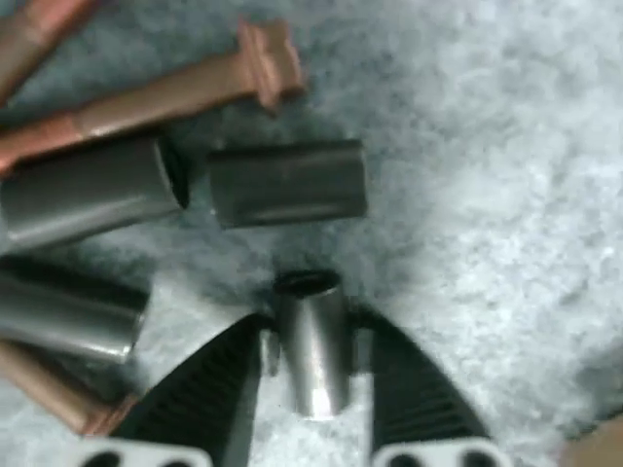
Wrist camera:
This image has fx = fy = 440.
Tell me the distance between the camera and the upright dark sleeve at column 311, row 351.
=> 10.5 cm
How far apart are the upright dark sleeve at column 311, row 351 and the spot at pixel column 393, row 154 in real space, point to point?
=> 5.2 cm
the depth at the spot at pixel column 479, row 107?
=> 10.8 cm
Tell me the distance between the camera and the bolt at column 166, row 92.
=> 9.2 cm
What is the direct line distance between the spot at pixel column 492, row 338 and the spot at pixel column 165, row 335?
=> 9.2 cm
